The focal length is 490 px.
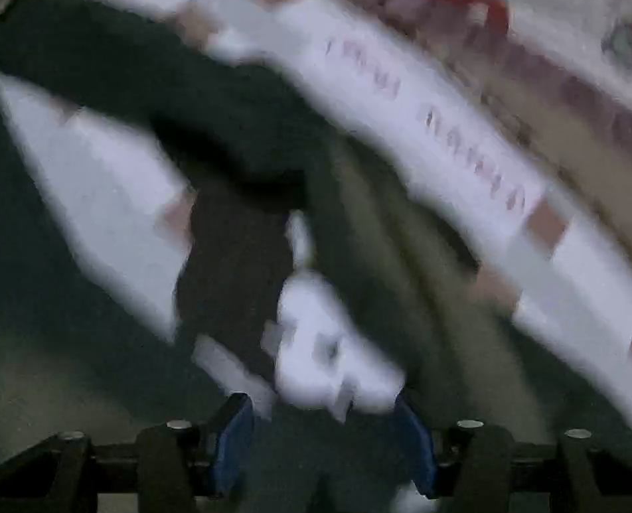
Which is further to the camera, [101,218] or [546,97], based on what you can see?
[546,97]

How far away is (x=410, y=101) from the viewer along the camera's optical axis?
0.524 metres

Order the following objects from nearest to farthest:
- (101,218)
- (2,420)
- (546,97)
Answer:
(2,420)
(101,218)
(546,97)

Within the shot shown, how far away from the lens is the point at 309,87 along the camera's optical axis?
0.503 metres

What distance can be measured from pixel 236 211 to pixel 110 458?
35.7cm

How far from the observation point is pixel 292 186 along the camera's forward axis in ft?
1.439

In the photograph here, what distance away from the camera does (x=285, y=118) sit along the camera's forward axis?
1.349 feet

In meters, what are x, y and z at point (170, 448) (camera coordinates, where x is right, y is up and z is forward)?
(-0.027, -0.035, 0.085)

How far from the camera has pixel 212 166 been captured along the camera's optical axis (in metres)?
0.441

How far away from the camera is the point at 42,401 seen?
32.5cm

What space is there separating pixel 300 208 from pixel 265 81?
4.64 inches

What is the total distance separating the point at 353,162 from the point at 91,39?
26.3 cm

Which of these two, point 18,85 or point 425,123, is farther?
point 425,123

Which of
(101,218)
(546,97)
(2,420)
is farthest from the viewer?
(546,97)

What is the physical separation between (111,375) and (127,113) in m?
0.238

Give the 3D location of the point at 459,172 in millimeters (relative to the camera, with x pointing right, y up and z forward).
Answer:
(148, 88, 498)

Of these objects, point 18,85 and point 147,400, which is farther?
point 18,85

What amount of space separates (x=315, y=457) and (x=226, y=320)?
0.128 meters

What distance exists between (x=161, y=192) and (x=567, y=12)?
1.393 ft

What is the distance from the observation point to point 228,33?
1.689ft

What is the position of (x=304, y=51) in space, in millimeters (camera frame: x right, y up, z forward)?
(-13, 229, 524)

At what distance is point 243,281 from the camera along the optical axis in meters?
0.406

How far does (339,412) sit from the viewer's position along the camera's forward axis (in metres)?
0.375
